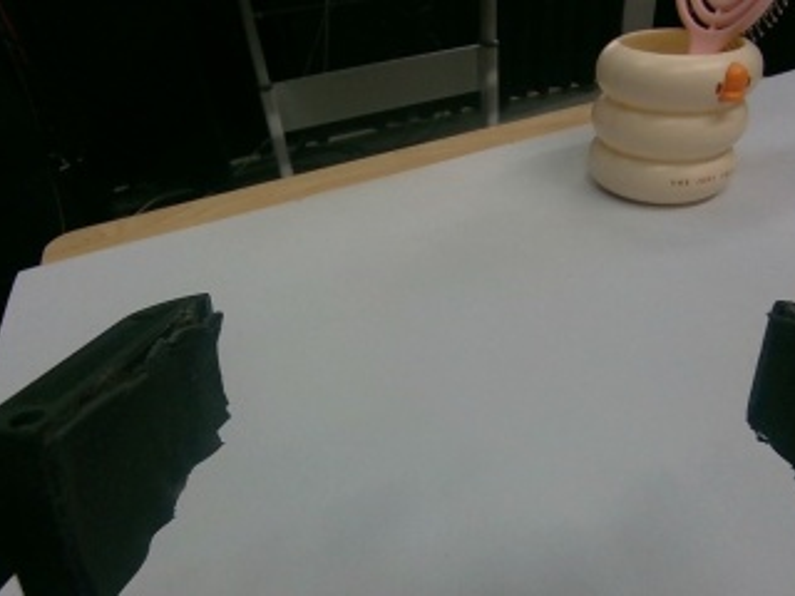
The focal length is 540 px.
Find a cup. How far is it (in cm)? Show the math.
Position in the image: (676, 117)
Edge pixels: (592, 108), (745, 125)
Size in pixels = √((745 − 592)² + (125 − 108)²) = 154 px
Real size ≈ 9.9 cm
Distance = focal length × real size ÷ size in pixels = 540 × 9.9 ÷ 154 = 34.7 cm
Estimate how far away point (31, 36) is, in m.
1.43
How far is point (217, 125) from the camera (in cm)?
159.4
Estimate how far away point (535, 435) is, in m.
0.23
